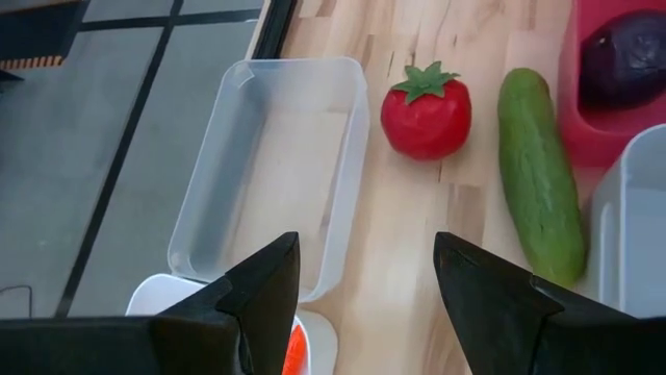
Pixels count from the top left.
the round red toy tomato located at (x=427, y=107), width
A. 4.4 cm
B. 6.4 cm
B. 6.4 cm
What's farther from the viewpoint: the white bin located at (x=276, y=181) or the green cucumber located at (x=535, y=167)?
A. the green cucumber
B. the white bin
B. the white bin
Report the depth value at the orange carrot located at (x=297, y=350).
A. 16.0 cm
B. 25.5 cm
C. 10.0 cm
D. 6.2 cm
B. 25.5 cm
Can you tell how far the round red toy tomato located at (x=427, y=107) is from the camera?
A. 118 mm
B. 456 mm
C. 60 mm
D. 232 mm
D. 232 mm
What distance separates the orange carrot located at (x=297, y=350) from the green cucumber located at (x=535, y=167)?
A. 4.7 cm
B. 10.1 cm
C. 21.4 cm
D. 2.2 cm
C. 21.4 cm
